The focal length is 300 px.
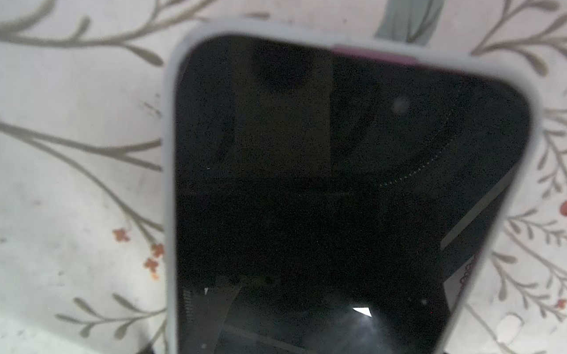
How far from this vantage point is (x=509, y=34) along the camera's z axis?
0.063 metres

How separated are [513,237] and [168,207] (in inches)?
3.66

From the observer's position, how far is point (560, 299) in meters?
0.086

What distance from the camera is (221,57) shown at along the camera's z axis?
0.064 meters

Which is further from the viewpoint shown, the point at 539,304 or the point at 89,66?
the point at 539,304

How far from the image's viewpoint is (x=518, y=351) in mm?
93

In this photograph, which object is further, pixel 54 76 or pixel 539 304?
pixel 539 304

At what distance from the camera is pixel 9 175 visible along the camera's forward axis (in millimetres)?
73

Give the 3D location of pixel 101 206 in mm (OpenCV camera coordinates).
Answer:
(-46, 7, 75)

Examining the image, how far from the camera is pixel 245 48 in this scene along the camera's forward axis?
0.207ft

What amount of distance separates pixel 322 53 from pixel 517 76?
0.044m

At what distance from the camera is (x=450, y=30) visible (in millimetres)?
63

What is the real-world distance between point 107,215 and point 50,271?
0.025 meters

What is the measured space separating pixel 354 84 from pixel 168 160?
0.149 feet

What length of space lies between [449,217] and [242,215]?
5.2 centimetres

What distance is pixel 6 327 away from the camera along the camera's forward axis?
3.46 inches

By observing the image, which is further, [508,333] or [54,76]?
[508,333]

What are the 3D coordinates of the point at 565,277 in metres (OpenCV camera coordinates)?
(0.084, 0.028, 0.084)

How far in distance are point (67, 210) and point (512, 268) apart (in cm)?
12.2

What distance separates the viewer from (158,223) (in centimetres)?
7.7

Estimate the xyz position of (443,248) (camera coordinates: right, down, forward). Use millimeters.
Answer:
(42, 18, 75)
